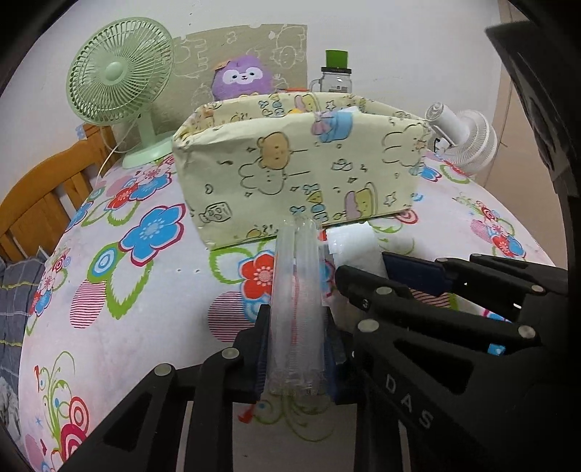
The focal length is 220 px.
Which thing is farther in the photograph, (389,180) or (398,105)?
(398,105)

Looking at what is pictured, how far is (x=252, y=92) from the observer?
1.246 ft

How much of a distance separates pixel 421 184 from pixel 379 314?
25.0 cm

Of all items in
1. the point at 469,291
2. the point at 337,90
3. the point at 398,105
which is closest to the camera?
the point at 469,291

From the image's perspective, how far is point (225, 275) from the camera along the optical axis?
163mm

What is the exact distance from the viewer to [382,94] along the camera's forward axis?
0.556 m

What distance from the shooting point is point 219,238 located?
16.6cm

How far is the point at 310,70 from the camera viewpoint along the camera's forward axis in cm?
46.5

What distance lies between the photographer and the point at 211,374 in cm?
6.6

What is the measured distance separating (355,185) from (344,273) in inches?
2.98

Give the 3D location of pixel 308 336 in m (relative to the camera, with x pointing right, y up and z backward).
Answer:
(0.007, -0.037, -0.095)

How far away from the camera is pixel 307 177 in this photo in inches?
5.70

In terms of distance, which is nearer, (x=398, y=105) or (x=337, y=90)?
(x=337, y=90)

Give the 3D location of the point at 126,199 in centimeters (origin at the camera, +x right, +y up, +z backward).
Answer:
(-25.0, 8.3, -26.1)

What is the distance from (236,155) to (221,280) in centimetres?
8.9

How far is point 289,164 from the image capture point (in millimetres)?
134

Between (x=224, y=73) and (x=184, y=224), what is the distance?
414 millimetres

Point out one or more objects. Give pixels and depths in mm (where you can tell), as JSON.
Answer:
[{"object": "storage box", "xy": [301, 171], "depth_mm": 140}, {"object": "clear plastic packet", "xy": [297, 290]}, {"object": "green lid", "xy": [336, 59]}, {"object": "green desk fan", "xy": [116, 80]}]
